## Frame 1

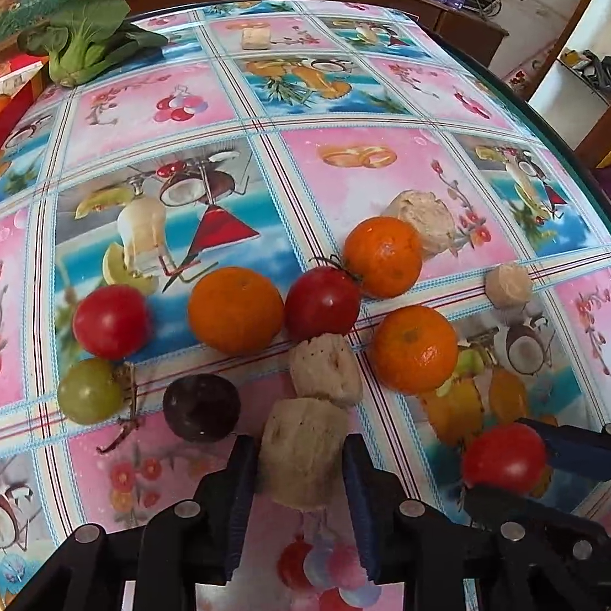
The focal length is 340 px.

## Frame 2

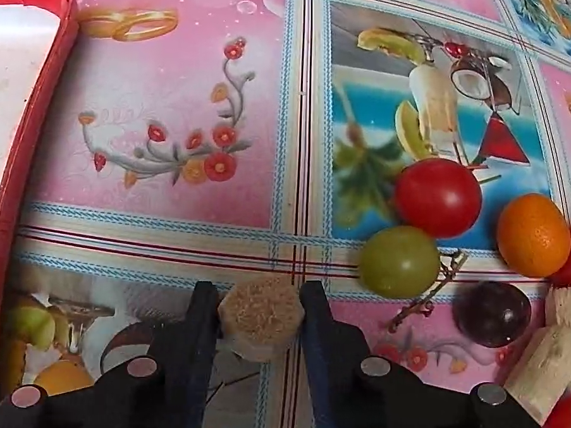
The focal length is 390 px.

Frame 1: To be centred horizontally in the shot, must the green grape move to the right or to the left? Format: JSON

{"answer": "right"}

